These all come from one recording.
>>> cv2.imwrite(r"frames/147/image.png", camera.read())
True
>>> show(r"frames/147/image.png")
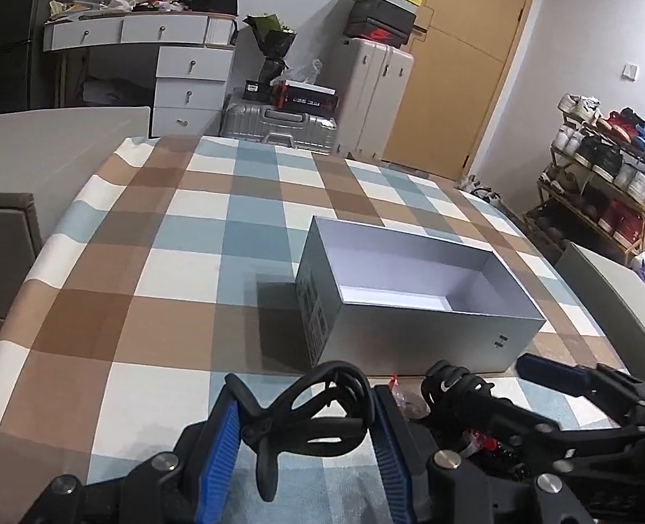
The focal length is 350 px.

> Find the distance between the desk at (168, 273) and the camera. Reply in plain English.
Roughly 0.264 m.
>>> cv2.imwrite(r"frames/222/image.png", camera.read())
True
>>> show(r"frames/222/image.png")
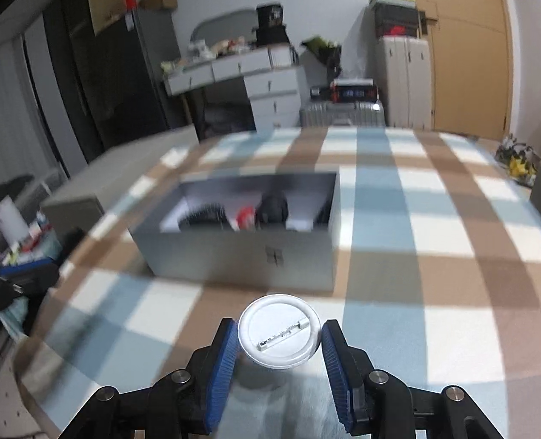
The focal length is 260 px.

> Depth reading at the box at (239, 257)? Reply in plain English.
0.200 m from the camera.
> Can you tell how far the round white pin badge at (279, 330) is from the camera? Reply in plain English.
The camera is 0.117 m from the round white pin badge at (279, 330).
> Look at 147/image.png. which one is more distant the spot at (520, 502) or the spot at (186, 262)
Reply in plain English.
The spot at (186, 262) is deeper.
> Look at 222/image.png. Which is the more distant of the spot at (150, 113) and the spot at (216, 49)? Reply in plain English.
Probably the spot at (150, 113).
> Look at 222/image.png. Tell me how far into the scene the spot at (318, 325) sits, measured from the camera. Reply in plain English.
0.119 m or so.
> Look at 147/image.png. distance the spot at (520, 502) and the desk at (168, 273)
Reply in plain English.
Estimated: 0.272 m.
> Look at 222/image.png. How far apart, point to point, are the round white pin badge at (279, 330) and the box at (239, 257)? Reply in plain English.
Close to 0.091 m.
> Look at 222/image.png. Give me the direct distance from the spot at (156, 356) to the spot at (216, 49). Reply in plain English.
About 1.942 m.
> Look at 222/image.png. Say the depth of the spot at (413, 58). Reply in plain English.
It's 1.140 m away.
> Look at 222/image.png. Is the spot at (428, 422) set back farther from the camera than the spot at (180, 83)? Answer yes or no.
no
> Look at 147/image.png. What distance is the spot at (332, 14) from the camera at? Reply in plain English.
That's 1.682 m.
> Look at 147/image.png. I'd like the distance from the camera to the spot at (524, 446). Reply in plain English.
I'd estimate 0.120 m.
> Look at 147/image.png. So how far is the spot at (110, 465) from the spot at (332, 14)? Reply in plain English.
Estimated: 2.200 m.
